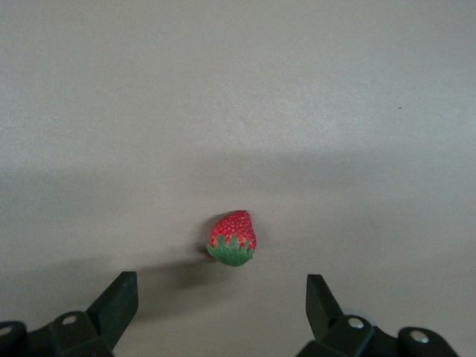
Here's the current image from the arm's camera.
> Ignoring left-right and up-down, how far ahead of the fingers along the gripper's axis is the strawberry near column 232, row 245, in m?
0.014 metres
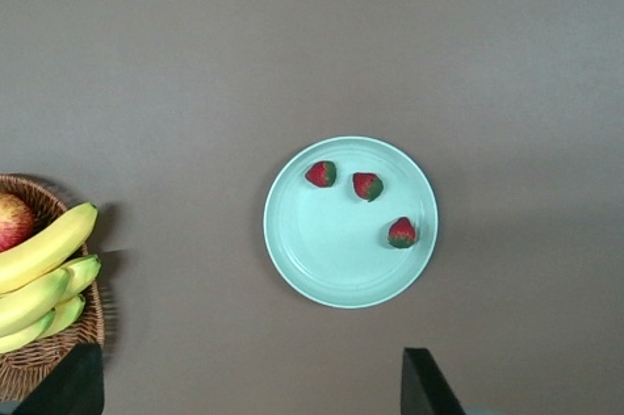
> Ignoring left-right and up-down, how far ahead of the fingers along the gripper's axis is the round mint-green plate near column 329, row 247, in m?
0.435 metres
